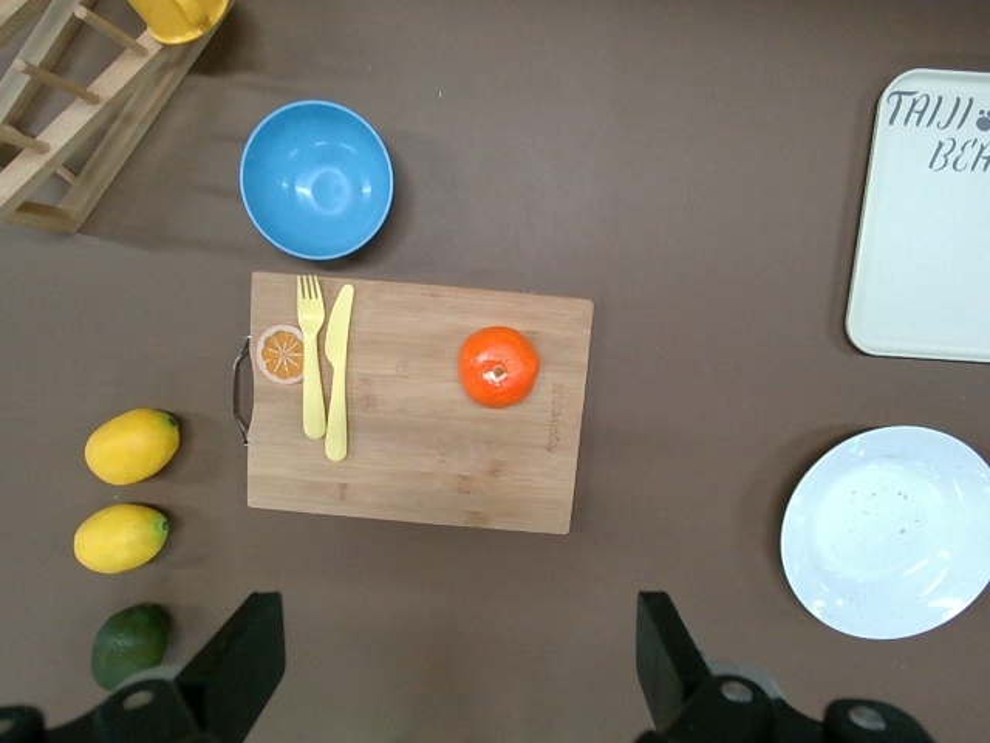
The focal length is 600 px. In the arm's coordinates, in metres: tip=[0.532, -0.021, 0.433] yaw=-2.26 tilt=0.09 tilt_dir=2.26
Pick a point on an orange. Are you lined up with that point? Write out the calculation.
Orange: at (500, 366)
Going straight down, the gripper lands at: (496, 372)
Error right in the image ≈ 0.004 m
Error up in the image ≈ 0.006 m
Image right, in the arm's axes = (cos(yaw), sin(yaw)) = (cos(-2.26), sin(-2.26)) = (-0.636, -0.772)
Image up, in the arm's axes = (-sin(yaw), cos(yaw)) = (0.772, -0.636)
Move = error right * image right + error up * image up = 0.004 * (-0.636, -0.772) + 0.006 * (0.772, -0.636) = (0.002, -0.007) m
Goal = tip + move = (0.532, -0.021) + (0.002, -0.007) = (0.534, -0.028) m
Distance to move = sqrt(0.002^2 + (-0.007)^2) = 0.007 m
Lined up (within 0.02 m)? 0.007 < 0.02, so yes
